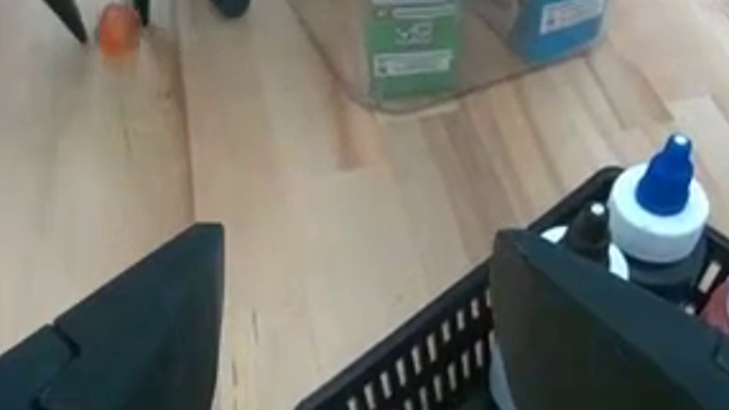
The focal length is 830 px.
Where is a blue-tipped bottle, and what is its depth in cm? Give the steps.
Pixel: (656, 197)
Endpoints: (610, 217), (707, 217)
Size in pixels = 707 - 610 = 97 px
Actual size ≈ 2.7 cm
Depth = focal length × actual size / size in pixels = 830 × 2.7 / 97 = 23.1 cm
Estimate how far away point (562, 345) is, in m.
0.08
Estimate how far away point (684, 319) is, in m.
0.08
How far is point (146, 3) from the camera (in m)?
0.47
